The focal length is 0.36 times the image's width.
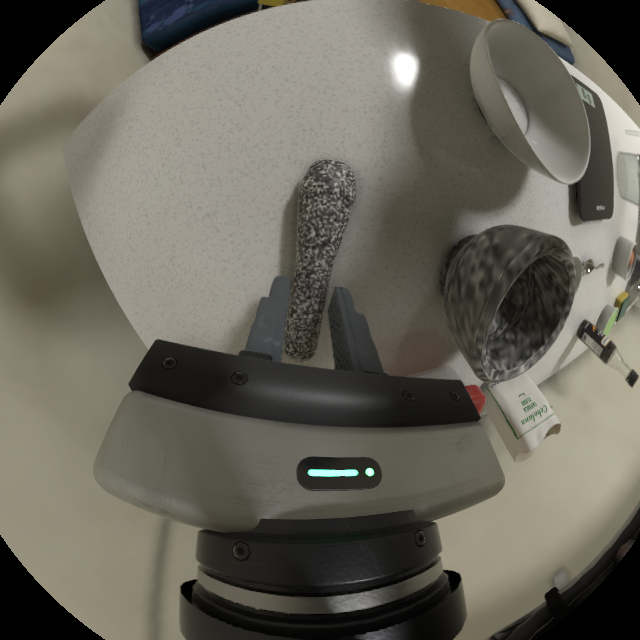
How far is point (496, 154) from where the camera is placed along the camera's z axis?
134 millimetres

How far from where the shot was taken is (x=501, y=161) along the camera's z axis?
13.7 cm

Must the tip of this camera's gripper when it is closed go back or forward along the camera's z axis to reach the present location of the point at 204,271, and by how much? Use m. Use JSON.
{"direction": "forward", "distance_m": 0.032}

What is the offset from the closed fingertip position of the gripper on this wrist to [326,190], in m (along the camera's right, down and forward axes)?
(0.010, -0.061, -0.027)

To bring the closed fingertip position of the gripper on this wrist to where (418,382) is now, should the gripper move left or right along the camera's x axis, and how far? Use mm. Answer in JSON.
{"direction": "right", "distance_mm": 40}

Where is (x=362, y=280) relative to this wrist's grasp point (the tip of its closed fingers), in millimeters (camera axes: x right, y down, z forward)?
(44, -18, 47)

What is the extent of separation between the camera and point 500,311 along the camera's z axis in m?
0.188

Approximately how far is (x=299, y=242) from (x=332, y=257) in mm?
24

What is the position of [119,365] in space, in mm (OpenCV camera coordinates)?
(-443, 101, 372)

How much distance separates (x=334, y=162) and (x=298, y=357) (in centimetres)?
14.0

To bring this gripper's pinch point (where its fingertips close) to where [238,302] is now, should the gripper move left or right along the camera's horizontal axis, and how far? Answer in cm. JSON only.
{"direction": "left", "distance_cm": 6.7}

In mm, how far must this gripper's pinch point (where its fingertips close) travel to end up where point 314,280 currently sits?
10

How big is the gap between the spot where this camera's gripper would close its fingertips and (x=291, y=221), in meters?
0.064

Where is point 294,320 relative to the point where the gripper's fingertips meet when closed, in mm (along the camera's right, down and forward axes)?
(-12, 17, 14)

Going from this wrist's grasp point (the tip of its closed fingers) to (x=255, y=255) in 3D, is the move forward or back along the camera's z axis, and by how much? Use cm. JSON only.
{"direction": "forward", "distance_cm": 2.9}

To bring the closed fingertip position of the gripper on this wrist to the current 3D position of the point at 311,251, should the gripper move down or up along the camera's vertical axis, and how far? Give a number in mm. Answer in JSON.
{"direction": "up", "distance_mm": 27}

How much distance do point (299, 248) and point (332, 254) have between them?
0.073ft

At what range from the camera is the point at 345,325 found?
114 millimetres

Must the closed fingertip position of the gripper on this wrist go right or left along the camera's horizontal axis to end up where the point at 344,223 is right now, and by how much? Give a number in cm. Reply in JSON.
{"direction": "right", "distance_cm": 2.3}

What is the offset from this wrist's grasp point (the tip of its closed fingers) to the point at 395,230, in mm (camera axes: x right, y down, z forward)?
(69, -58, 25)
